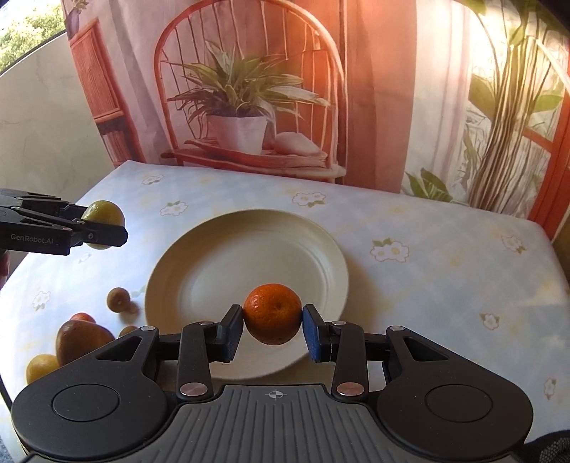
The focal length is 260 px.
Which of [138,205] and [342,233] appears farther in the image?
[138,205]

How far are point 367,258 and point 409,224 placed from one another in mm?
86

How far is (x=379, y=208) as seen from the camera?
13.09 inches

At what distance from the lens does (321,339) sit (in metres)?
0.097

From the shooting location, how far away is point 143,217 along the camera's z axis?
1.251 feet

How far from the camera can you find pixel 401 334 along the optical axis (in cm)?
8.4

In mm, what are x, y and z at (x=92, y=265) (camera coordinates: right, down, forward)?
(-262, 24, 322)

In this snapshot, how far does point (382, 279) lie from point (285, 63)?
358mm

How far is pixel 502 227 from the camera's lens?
0.279 metres

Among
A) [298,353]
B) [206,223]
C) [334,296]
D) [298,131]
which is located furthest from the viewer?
[298,131]

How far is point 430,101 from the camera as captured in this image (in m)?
0.316

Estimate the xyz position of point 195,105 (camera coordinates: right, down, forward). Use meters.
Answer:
(-0.164, -0.299, 0.485)

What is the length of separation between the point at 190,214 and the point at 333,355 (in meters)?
0.323

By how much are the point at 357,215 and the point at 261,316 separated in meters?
0.235

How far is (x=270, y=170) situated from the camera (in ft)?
1.720

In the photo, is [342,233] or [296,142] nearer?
[342,233]

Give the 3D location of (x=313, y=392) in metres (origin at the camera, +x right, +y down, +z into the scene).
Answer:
(0.010, 0.035, 0.057)

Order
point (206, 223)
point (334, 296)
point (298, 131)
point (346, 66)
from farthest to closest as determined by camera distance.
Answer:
point (298, 131) > point (346, 66) > point (206, 223) > point (334, 296)

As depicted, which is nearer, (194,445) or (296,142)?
(194,445)

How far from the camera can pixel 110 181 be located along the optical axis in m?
0.511

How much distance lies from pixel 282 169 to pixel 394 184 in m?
0.220

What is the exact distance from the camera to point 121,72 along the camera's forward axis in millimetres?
460

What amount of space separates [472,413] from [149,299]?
0.851ft
